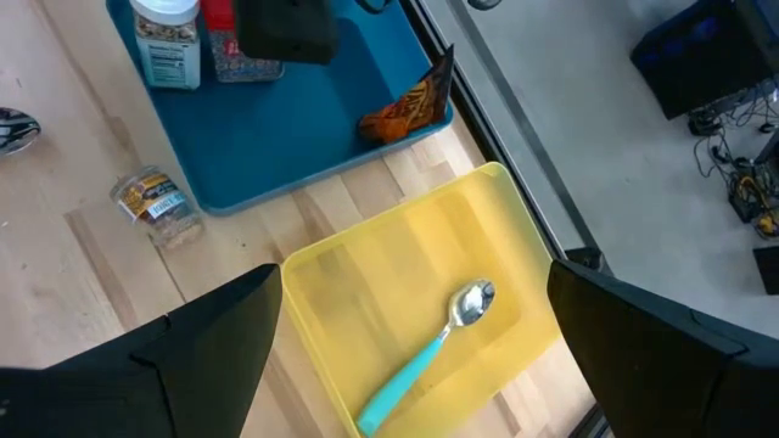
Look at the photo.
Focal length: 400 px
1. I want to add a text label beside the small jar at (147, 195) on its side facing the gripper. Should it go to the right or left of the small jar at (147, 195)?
right
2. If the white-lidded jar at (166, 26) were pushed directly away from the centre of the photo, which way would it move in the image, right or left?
left
